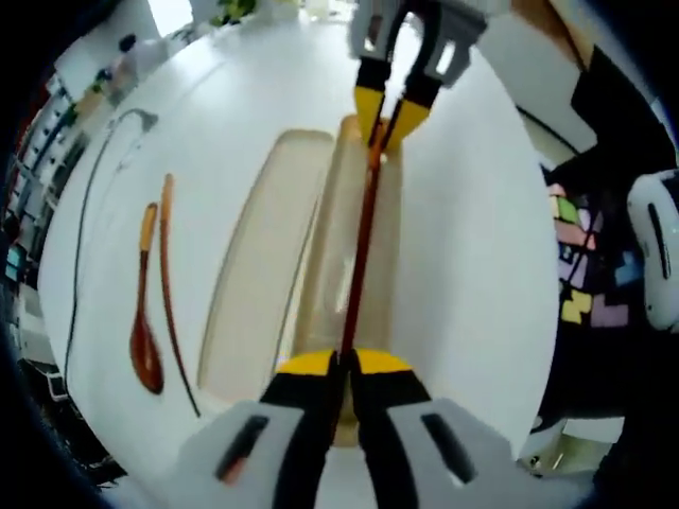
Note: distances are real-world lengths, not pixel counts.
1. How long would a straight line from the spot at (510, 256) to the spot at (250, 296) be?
20.6 cm
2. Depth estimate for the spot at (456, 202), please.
16.5 cm
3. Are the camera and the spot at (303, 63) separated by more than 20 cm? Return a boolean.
true
